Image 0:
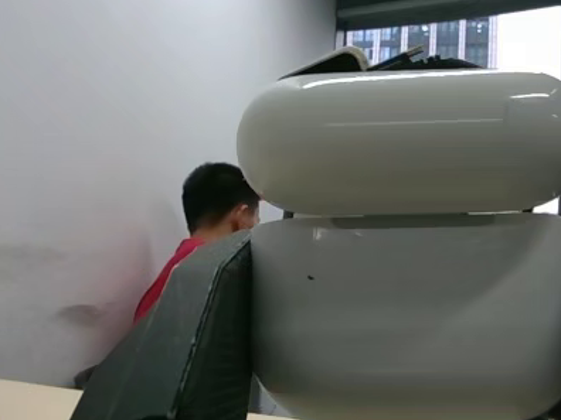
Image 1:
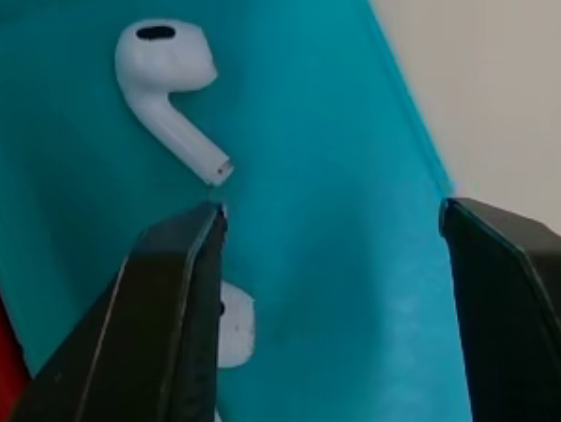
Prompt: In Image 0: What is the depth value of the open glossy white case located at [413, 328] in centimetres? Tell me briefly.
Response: Somewhere near 8.1 cm.

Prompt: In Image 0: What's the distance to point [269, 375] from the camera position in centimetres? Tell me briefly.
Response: Roughly 8.7 cm from the viewpoint.

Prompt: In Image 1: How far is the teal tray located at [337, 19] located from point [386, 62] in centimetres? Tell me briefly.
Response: Approximately 1.4 cm.

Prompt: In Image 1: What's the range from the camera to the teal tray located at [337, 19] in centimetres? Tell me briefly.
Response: It's about 15.1 cm away.

